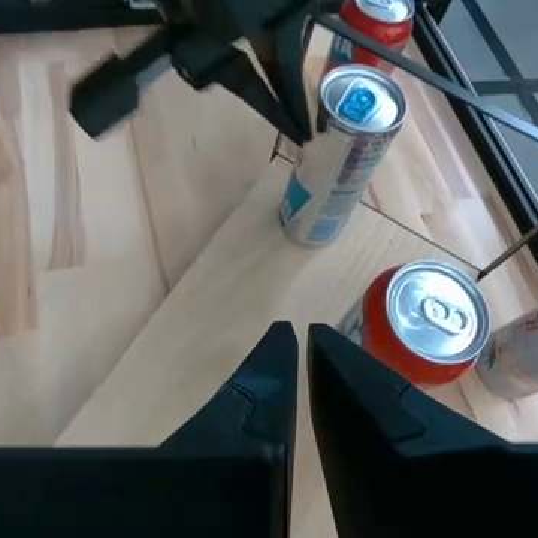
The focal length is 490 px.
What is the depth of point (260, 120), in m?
0.50
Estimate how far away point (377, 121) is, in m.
0.28
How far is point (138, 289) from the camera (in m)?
0.40
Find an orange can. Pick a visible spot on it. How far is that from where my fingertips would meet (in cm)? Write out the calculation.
Where the fingertips would meet: pixel (309, 351), depth ≈ 10.9 cm
Orange can: pixel (419, 319), depth ≈ 23.8 cm
Forward = object depth - fingertip depth = 23.8 - 10.9 = 12.9 cm
Right of the fingertips ≈ 6.6 cm
Down from the fingertips ≈ 0.6 cm
Straight-line distance = √(forward² + right² + down²) = √(12.9² + 6.6² + 0.6²) = 14.5 cm
